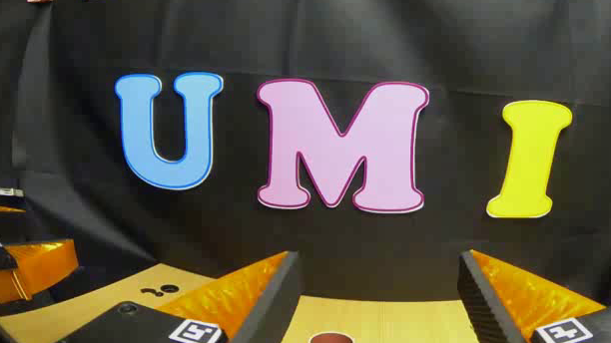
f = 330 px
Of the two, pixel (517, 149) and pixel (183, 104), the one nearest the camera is pixel (517, 149).
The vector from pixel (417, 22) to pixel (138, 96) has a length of 71.6 cm.
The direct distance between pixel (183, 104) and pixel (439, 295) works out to 81.1 cm.
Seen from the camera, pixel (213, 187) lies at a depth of 74.8 cm.
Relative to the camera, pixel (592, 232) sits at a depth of 57.4 cm.
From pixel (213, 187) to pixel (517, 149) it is 70.4 cm.
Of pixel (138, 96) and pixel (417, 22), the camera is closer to pixel (417, 22).
